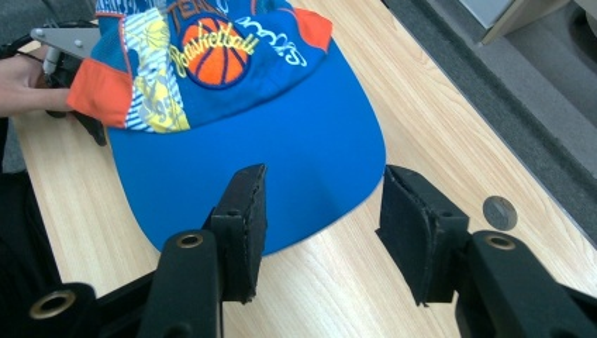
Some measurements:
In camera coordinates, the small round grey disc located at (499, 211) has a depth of 418 mm.
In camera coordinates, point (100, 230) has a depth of 356 mm.
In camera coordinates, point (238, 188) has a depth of 85 mm.
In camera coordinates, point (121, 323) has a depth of 60 mm.
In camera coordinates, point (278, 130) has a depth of 153 mm.
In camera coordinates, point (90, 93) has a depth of 195 mm.
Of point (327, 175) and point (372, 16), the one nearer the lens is point (327, 175).
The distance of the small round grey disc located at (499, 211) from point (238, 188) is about 446 mm.
